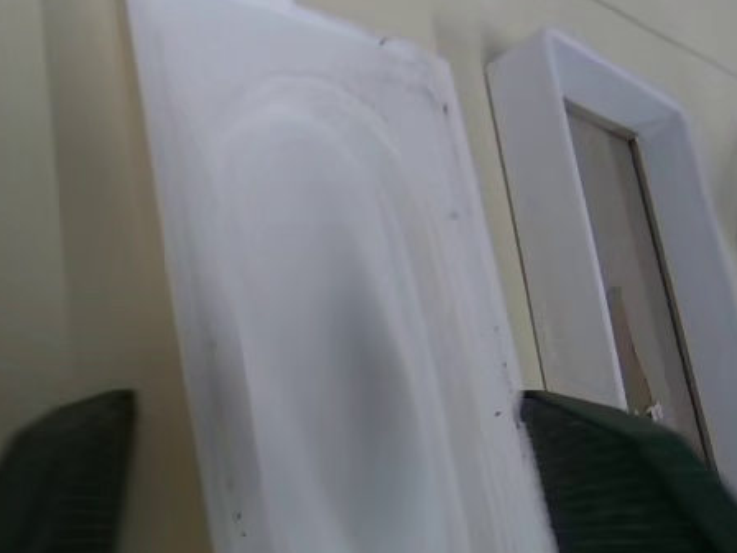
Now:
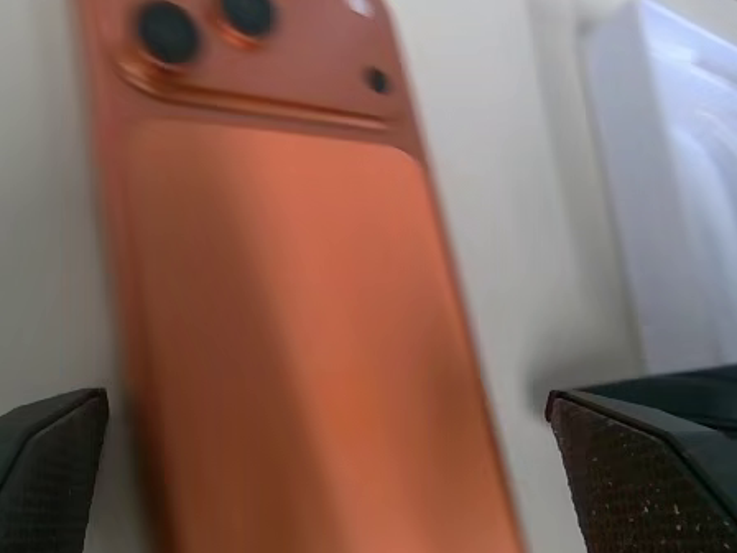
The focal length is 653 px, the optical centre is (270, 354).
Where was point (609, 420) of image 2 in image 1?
on the gripper
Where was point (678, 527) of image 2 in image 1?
on the gripper
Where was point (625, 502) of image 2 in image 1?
on the gripper
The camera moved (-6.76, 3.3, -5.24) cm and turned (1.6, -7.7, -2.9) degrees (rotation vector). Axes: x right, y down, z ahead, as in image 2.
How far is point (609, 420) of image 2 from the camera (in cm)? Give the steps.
In image 1: it moves with the camera, so can't triangulate
Estimated depth: about 8.4 cm
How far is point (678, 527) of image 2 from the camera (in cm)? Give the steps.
In image 1: it moves with the camera, so can't triangulate
Estimated depth: about 6.9 cm
